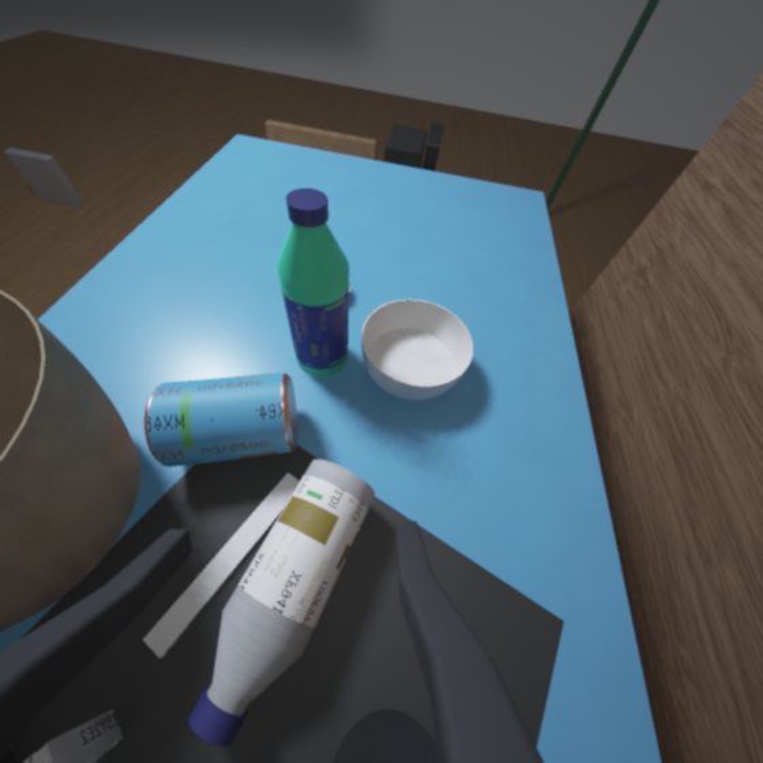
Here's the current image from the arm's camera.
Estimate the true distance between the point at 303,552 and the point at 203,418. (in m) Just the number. 0.128
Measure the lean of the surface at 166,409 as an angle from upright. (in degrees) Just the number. 80
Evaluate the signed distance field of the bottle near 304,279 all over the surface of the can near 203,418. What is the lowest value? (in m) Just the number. 0.034
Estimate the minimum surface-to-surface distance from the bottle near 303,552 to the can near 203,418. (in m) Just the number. 0.023
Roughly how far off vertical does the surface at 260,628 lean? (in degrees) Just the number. 86
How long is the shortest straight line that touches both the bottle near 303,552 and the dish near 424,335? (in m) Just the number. 0.104
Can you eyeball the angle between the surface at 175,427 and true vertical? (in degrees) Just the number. 57
